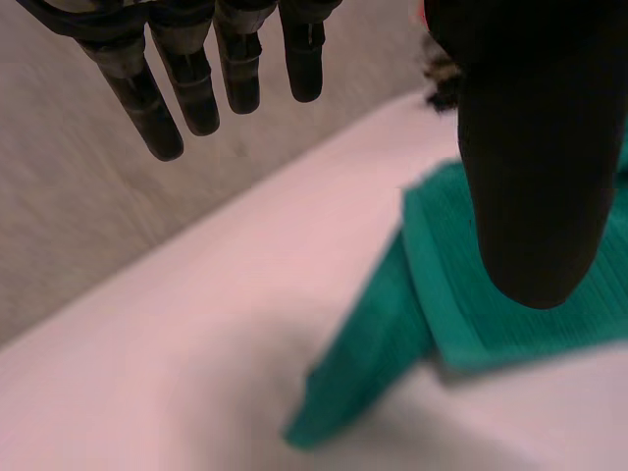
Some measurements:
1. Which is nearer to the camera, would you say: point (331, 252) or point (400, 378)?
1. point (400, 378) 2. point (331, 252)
1
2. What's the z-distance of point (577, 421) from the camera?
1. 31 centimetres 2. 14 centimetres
2
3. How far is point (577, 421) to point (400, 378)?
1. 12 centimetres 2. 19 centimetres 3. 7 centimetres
3
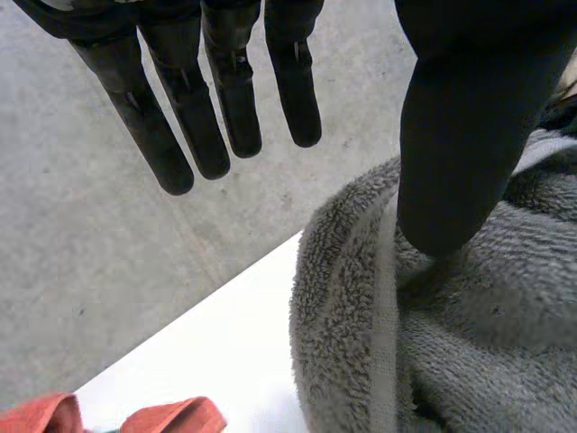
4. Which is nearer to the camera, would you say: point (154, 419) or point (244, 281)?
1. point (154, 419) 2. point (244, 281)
1
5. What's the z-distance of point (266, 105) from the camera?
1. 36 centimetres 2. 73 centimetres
2
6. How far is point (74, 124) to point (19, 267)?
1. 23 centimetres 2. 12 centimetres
1
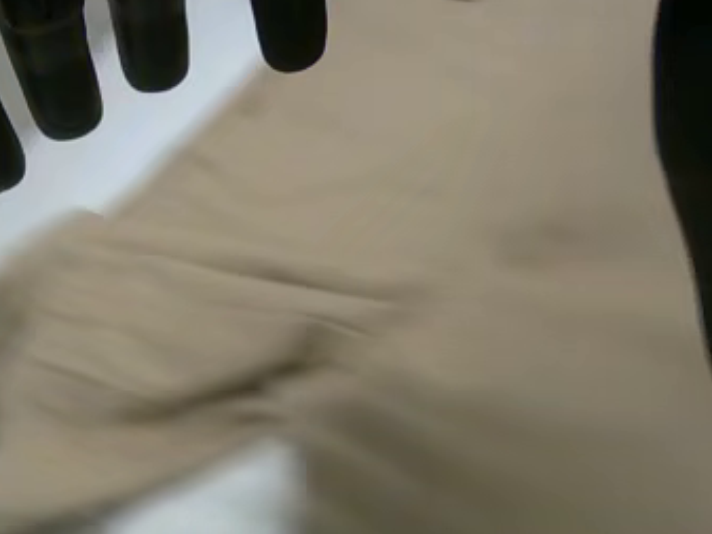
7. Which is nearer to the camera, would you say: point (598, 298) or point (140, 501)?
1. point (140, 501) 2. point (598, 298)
2
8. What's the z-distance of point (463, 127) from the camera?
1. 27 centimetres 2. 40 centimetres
2
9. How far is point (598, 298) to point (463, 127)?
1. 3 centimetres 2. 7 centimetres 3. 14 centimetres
3
